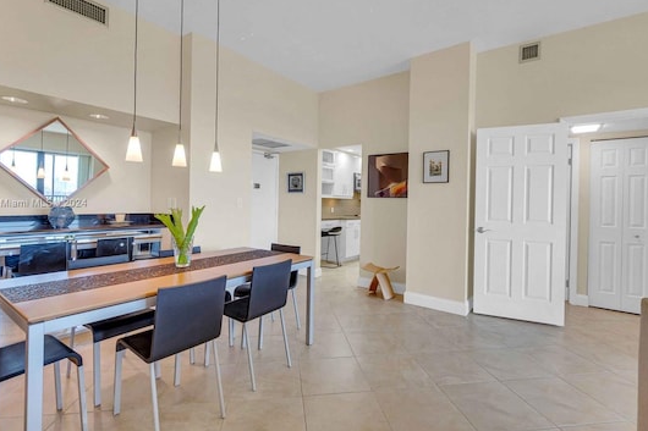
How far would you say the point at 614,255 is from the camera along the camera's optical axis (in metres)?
3.82

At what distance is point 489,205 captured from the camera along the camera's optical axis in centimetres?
359

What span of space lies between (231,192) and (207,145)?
626 millimetres

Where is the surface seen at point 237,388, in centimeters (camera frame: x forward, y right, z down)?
(216, -57, 115)

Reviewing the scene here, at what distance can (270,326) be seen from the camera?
3.22 metres

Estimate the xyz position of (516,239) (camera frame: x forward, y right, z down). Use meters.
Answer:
(3.46, 2.07, 0.25)

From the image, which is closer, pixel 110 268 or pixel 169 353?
pixel 169 353

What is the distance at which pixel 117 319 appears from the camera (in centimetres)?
214

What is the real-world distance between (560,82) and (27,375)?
4.70 metres

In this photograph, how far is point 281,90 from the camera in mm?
4553

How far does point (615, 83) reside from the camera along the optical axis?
3094mm

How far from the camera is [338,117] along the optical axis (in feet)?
16.6

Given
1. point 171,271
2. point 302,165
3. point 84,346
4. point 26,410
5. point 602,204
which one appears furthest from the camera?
point 302,165

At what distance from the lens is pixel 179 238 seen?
89.2 inches

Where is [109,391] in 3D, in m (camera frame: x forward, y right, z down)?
(2.10, -1.39, 1.13)

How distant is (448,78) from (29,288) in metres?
4.08

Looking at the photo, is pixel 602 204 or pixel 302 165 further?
pixel 302 165

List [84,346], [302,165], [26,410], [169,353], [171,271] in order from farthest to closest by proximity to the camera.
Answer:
[302,165], [84,346], [171,271], [169,353], [26,410]

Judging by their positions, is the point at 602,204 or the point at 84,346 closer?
the point at 84,346

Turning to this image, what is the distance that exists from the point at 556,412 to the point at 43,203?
15.1ft

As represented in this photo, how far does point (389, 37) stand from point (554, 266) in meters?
2.98

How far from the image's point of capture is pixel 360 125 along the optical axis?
481 cm

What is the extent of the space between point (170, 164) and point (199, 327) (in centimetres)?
251
